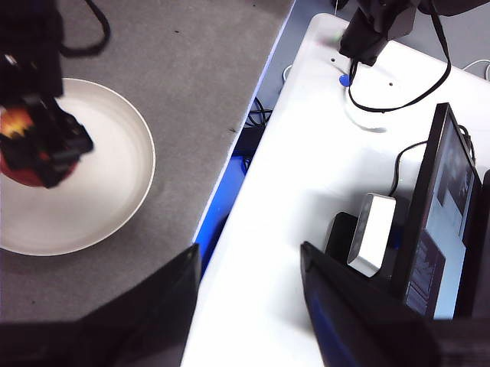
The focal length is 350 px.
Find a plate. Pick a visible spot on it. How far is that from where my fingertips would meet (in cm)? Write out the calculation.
Where the fingertips would meet: pixel (250, 254), depth ≈ 13.3 cm
Plate: pixel (65, 218), depth ≈ 37.1 cm
Ahead = object depth - fingertip depth = 37.1 - 13.3 = 23.8 cm
Right of the fingertips ≈ -19.7 cm
Down from the fingertips ≈ 1.0 cm
Distance = √(ahead² + right² + down²) = √(23.8² + (-19.7)² + 1.0²) = 30.9 cm
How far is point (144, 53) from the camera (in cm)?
45.6
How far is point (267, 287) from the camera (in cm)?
40.0
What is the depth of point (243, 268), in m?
0.402
